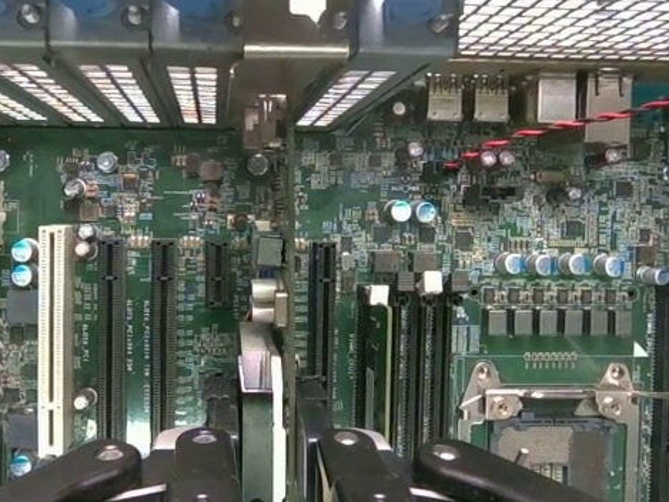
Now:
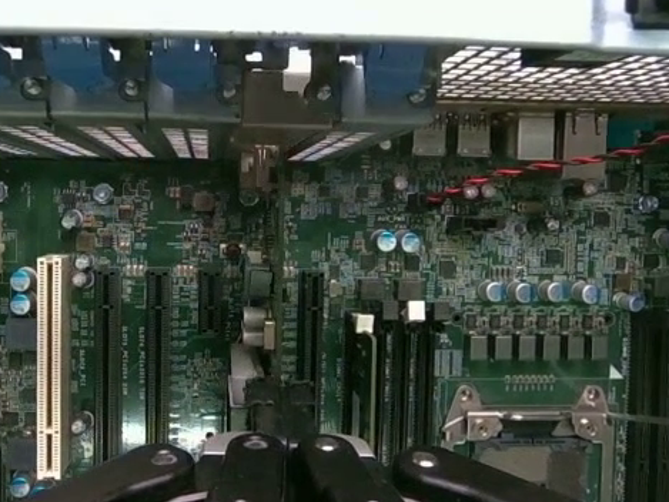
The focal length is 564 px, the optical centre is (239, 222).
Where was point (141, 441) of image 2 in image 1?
[145, 420]
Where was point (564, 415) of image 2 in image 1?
[587, 394]
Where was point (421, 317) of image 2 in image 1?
[438, 288]
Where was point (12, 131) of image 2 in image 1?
[9, 76]
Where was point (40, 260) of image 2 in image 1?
[42, 228]
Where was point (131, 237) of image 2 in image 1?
[136, 207]
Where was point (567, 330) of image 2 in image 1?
[589, 305]
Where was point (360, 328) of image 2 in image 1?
[374, 300]
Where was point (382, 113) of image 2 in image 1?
[402, 43]
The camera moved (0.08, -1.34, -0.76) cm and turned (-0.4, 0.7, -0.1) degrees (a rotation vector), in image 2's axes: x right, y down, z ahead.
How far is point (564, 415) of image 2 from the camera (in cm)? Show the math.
Match in image 1: (587, 394)
Lens distortion: small
With the camera's turn undone = (587, 394) rotated by (0.4, -0.7, 0.1) degrees = (577, 389)
Parallax in y = 389 - 415 = -26 px
Pixels from centre = 389 - 222 = 167 px
Depth = (focal length * move down - pixels from centre * move ahead) / parallax = (564 * (-1.34) - 167 * (-0.76)) / (-26) = (-755.76 - (-126.92)) / (-26) = -628.84 / (-26) = 24.2 cm
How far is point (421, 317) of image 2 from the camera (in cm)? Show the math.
Match in image 1: (438, 288)
Lens distortion: small
With the camera's turn undone = (438, 288) rotated by (0.4, -0.7, 0.1) degrees = (430, 284)
Parallax in y = 284 - 317 = -33 px
Pixels from centre = 284 - 222 = 62 px
Depth = (focal length * move down - pixels from centre * move ahead) / parallax = (564 * (-1.34) - 62 * (-0.76)) / (-33) = (-755.76 - (-47.12)) / (-33) = -708.64 / (-33) = 21.5 cm
